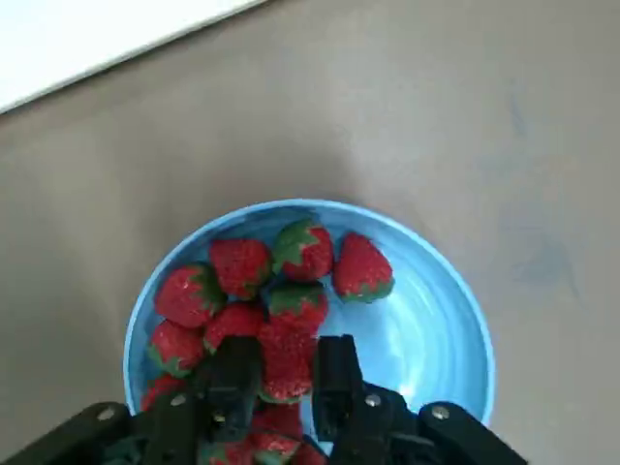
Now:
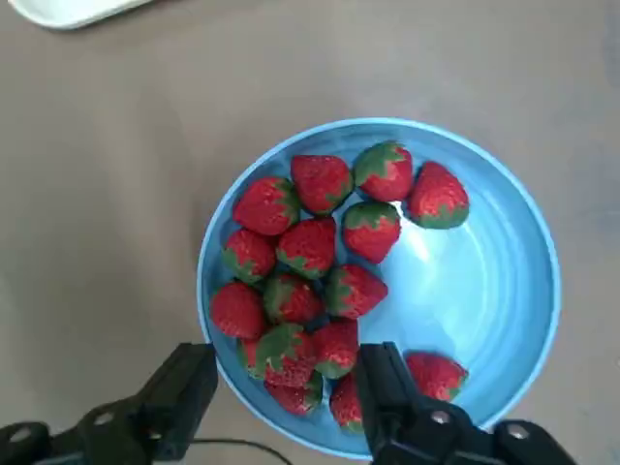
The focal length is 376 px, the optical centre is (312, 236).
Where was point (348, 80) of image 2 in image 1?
[262, 157]
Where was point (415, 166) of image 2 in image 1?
[336, 240]
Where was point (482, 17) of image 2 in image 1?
[388, 86]
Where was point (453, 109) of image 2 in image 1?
[371, 177]
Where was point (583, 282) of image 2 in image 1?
[520, 334]
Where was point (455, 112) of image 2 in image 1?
[373, 180]
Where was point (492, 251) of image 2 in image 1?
[426, 315]
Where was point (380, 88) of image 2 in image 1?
[295, 162]
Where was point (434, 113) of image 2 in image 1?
[352, 182]
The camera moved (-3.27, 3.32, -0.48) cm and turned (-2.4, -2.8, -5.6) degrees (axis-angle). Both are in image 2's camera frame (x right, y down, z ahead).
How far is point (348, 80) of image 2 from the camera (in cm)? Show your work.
Same point in image 1: (262, 157)
Lens distortion: small
With the camera's turn undone = (262, 157) rotated by (2.4, 2.8, 5.6) degrees = (289, 137)
Parallax in x = 289 - 348 = -59 px
Pixels from centre = 289 - 312 = -23 px
Depth = (focal length · move right - pixels from centre · move ahead) / parallax = (376 · (-3.27) - (-23) · (-0.48)) / (-59) = (-1229.52 - 11.04) / (-59) = -1240.56 / (-59) = 21.0 cm
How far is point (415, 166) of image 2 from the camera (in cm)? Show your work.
Same point in image 1: (336, 240)
Lens distortion: small
With the camera's turn undone = (336, 240) rotated by (2.4, 2.8, 5.6) degrees = (355, 227)
Parallax in y = 227 - 166 = 61 px
Pixels from centre = 227 - 236 = -9 px
Depth = (focal length · move down - pixels from centre · move ahead) / parallax = (376 · 3.32 - (-9) · (-0.48)) / 61 = (1248.32 - 4.32) / 61 = 1244 / 61 = 20.4 cm
